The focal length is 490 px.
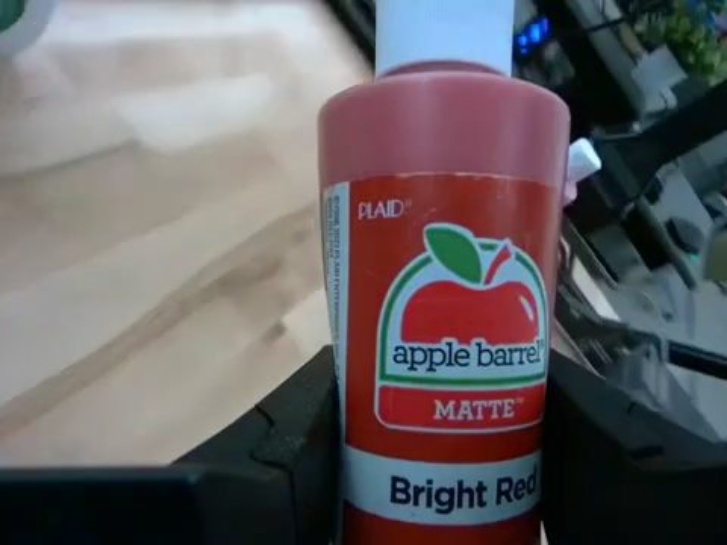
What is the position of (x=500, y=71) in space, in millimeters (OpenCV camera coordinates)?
(24, -36, 86)

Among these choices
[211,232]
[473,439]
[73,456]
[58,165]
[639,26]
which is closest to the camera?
[473,439]

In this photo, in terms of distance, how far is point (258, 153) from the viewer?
1.241 feet

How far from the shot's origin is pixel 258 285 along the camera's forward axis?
0.324 meters

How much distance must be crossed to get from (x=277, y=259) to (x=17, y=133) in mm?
161

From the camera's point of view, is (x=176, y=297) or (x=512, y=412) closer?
(x=512, y=412)

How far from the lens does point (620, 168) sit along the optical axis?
0.468 meters

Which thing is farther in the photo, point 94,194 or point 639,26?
point 639,26

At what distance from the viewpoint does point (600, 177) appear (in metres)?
0.474

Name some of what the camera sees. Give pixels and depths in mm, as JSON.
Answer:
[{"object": "red squeeze bottle", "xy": [444, 303], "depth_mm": 72}]

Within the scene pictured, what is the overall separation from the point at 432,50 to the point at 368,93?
1.6 centimetres

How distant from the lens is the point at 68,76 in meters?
0.302

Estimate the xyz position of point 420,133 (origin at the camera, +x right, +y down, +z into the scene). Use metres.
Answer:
(0.009, -0.021, 0.074)

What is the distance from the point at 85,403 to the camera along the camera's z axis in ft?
0.754

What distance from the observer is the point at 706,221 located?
113.5cm

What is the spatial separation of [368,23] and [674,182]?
0.897m

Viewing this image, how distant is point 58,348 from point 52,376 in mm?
13

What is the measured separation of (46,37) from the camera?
30.5 centimetres
